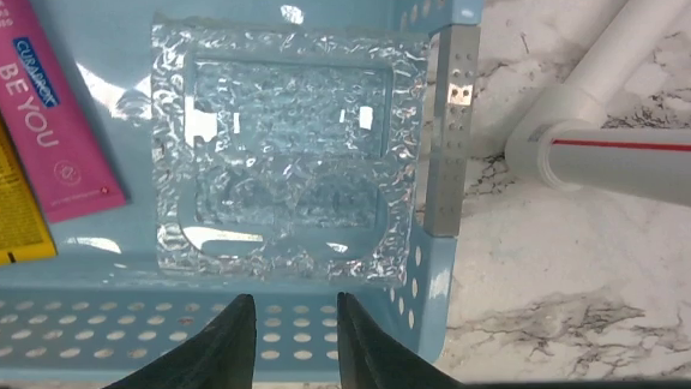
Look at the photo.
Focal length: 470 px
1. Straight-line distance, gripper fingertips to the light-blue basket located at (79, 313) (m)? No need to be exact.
0.15 m
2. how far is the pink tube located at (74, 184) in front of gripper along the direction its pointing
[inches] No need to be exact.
4 in
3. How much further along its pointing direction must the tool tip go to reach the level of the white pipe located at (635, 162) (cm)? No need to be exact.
5 cm
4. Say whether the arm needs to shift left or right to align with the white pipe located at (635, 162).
Right
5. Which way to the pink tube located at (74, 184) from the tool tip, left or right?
Left
